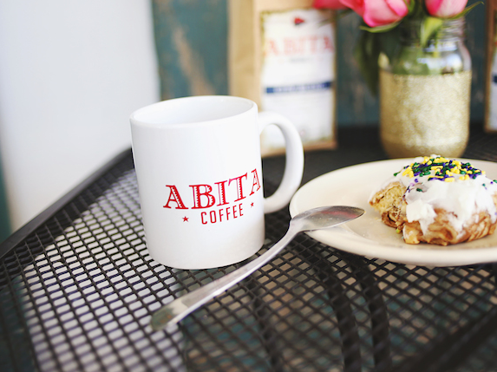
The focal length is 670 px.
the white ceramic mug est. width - 10 cm
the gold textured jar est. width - 7 cm
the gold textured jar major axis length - 11 cm
